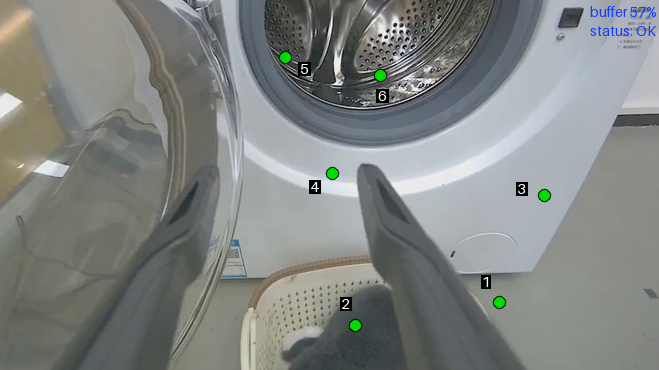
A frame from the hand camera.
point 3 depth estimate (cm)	56.0
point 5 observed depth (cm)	77.6
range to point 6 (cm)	78.9
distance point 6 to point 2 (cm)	52.9
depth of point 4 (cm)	53.3
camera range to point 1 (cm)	67.8
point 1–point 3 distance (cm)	23.1
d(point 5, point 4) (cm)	38.1
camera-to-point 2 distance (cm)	50.9
